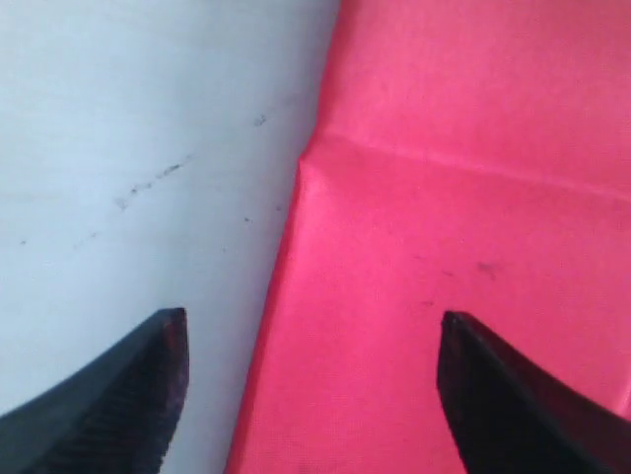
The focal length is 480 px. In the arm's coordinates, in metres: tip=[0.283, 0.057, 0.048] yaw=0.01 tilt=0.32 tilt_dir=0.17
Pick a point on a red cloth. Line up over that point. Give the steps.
Red cloth: pixel (445, 197)
Going straight down, the gripper lands at: (265, 254)
Offset right in the picture ~ 0.074 m
Offset up in the picture ~ 0.015 m
Picture right, in the arm's axes = (cos(yaw), sin(yaw)) = (cos(0.01), sin(0.01)) = (1.000, 0.010)
Picture up, in the arm's axes = (-sin(yaw), cos(yaw)) = (-0.010, 1.000)
Move = offset right * picture right + offset up * picture up = 0.074 * (1.000, 0.010) + 0.015 * (-0.010, 1.000) = (0.074, 0.016) m
Target = tip + move = (0.283, 0.057) + (0.074, 0.016) = (0.357, 0.073) m
Length of the move = sqrt(0.074**2 + 0.016**2) = 0.076 m
Lined up to begin with (within 0.02 m)? 0.076 >= 0.02, so no
